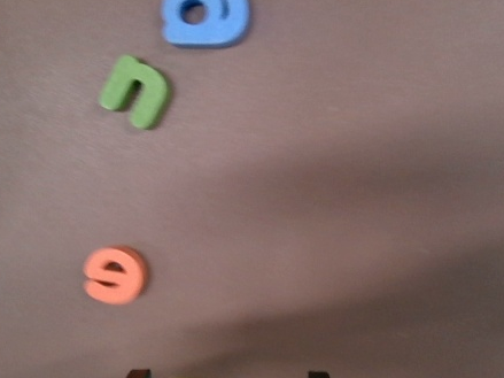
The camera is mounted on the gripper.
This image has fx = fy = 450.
Give me the depth of the orange letter @ [114, 270]. In cm, please.
~19.9 cm.

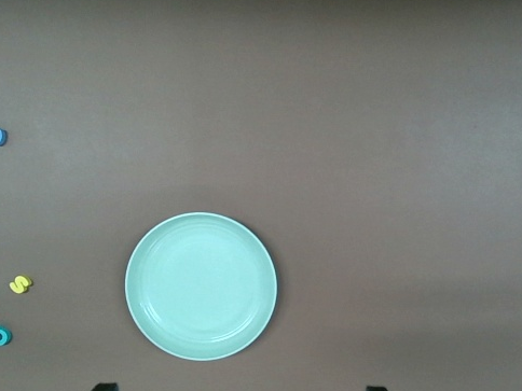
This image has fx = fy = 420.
Give me the depth of the blue plate @ [200, 282]. In cm, please.
~56.8 cm.

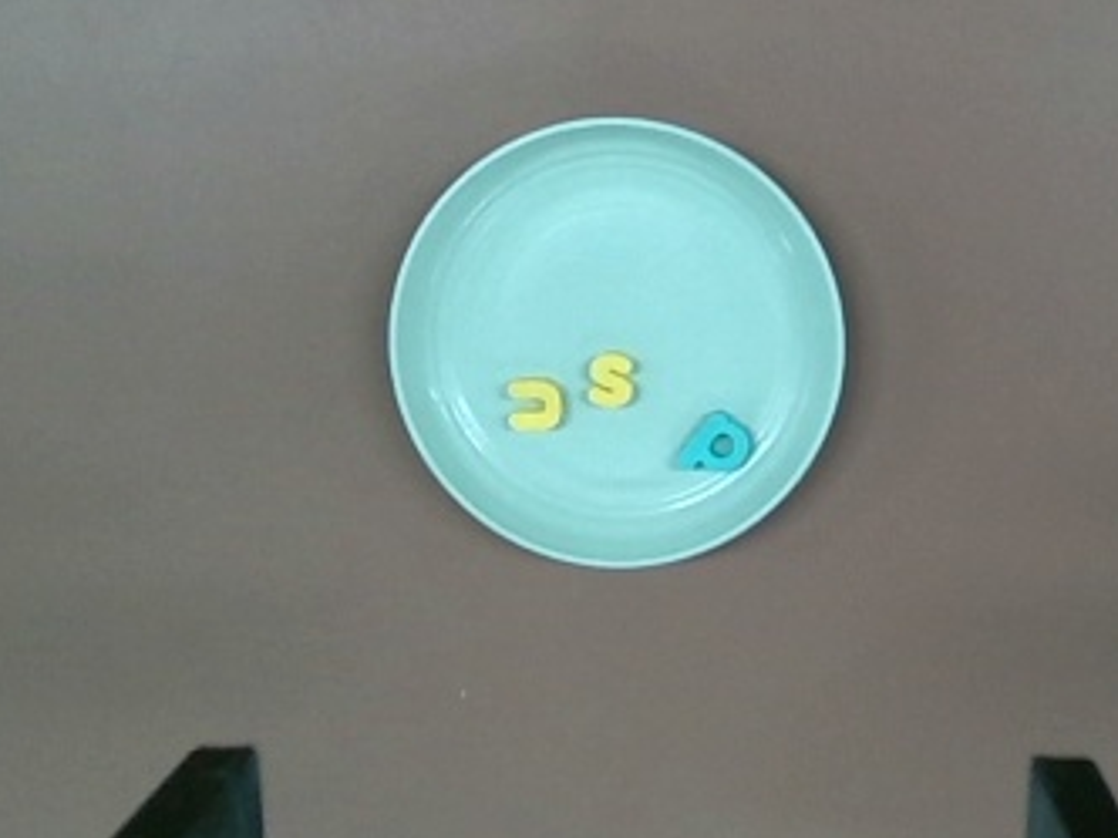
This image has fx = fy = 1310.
Give me the depth of the blue plate @ [604, 240]. In cm, please.
~58.3 cm.

